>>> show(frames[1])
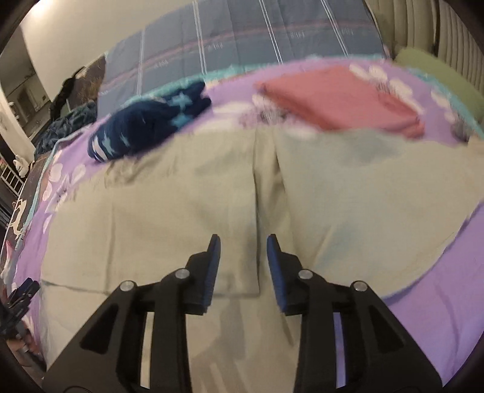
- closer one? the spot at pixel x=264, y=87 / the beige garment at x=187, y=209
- the beige garment at x=187, y=209
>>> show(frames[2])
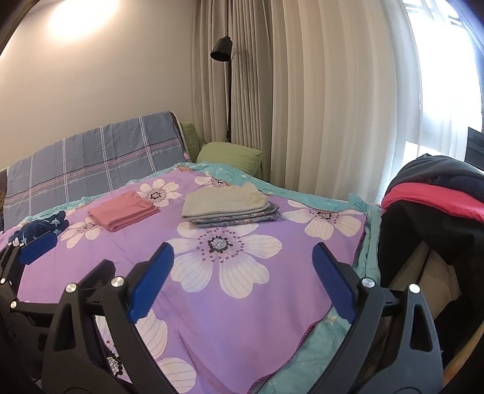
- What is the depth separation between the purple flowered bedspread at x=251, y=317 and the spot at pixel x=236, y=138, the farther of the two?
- 104.7 cm
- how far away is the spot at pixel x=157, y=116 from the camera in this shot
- 123.7 cm
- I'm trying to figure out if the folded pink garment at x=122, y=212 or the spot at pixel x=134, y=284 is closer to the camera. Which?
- the spot at pixel x=134, y=284
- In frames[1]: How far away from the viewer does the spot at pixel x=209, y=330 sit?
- 10.6 cm
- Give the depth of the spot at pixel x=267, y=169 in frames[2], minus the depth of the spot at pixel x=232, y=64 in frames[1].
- 54.4 cm
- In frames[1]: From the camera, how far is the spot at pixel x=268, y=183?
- 16.8 cm
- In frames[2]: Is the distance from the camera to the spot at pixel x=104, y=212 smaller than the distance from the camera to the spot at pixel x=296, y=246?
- nope
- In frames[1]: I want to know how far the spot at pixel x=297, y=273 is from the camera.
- 8.1 cm
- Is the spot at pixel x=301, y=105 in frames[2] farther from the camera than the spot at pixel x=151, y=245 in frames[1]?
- yep
